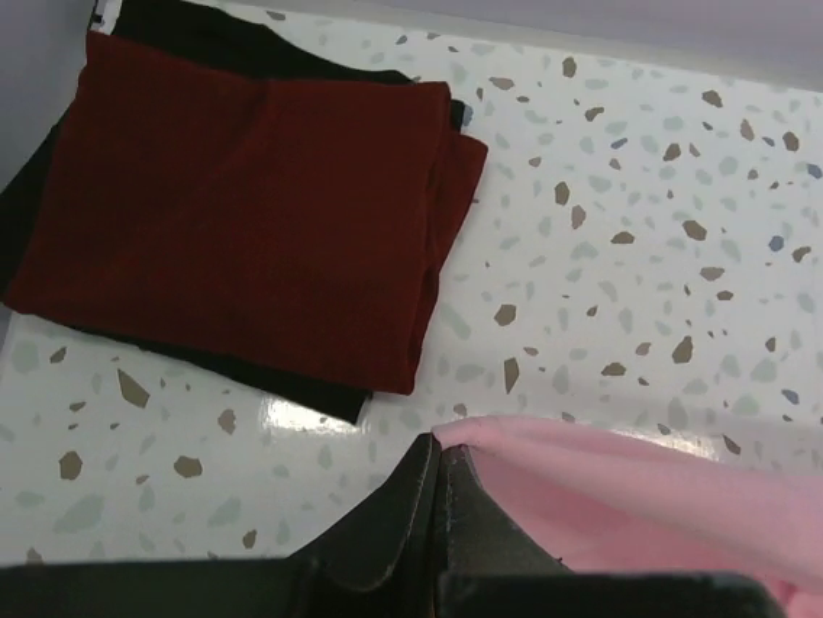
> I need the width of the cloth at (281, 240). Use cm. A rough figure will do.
26 cm.
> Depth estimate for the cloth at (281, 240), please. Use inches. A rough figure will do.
14 in.
